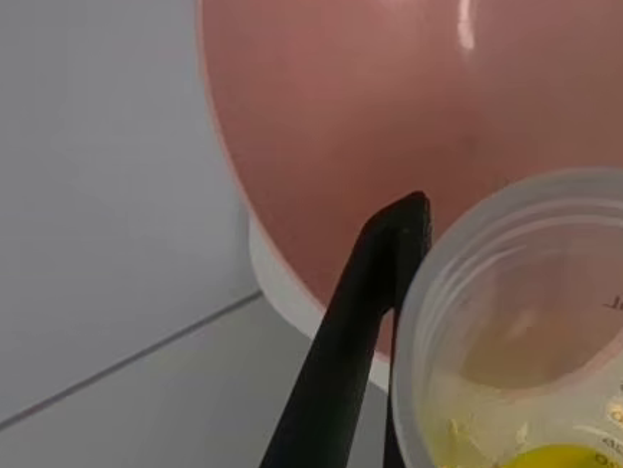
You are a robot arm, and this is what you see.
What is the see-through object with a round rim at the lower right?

A clear plastic container

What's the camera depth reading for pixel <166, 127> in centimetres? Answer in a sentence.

That's 35.5 cm.

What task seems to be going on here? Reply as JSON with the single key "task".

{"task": "holding a clear container over a pink bowl, possibly to pour out its contents"}

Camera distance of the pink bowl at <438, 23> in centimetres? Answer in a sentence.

The pink bowl at <438, 23> sits about 27.3 cm away.

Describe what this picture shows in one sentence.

A black gripper finger is beside a clear plastic container with something yellow in it, in front of a pink bowl-like object, with a pale tiled surface behind.

